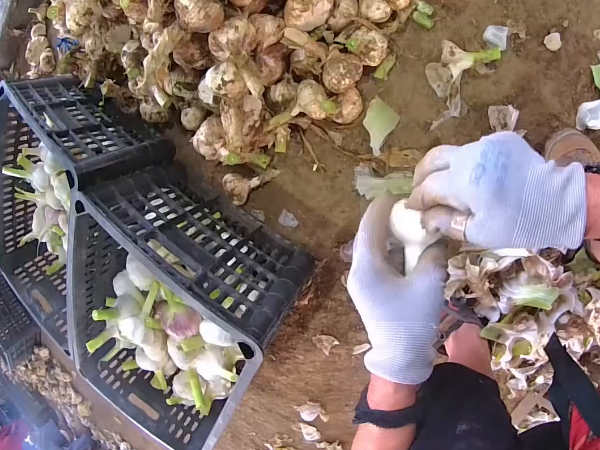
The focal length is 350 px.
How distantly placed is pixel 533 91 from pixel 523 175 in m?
0.271

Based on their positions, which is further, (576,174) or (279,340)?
(279,340)

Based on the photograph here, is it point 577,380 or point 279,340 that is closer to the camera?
point 577,380

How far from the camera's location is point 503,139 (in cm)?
20.4

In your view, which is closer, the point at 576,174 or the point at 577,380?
the point at 576,174

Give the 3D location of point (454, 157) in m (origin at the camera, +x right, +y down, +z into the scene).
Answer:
(0.107, -0.047, 0.223)

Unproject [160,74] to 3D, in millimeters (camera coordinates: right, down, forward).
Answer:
(-159, -150, 332)

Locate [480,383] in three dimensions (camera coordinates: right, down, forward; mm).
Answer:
(181, 182, 315)

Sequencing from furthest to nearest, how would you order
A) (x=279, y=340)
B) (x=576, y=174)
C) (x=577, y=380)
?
(x=279, y=340)
(x=577, y=380)
(x=576, y=174)

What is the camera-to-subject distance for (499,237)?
7.99 inches

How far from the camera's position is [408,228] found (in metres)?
0.275

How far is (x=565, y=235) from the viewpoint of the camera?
0.183 m

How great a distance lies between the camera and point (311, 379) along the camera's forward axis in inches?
25.22

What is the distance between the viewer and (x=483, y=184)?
0.627 feet

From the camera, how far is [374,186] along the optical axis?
46.0 centimetres

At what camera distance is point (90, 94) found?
1.751ft

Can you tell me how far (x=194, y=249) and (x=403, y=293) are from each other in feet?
0.872

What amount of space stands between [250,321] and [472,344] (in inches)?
11.35

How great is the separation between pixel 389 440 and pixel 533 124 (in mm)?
422

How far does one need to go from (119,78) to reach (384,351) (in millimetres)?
541

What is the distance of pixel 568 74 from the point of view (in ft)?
1.081

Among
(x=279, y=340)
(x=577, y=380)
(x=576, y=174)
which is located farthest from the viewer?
(x=279, y=340)

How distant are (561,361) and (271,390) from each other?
1.824 feet
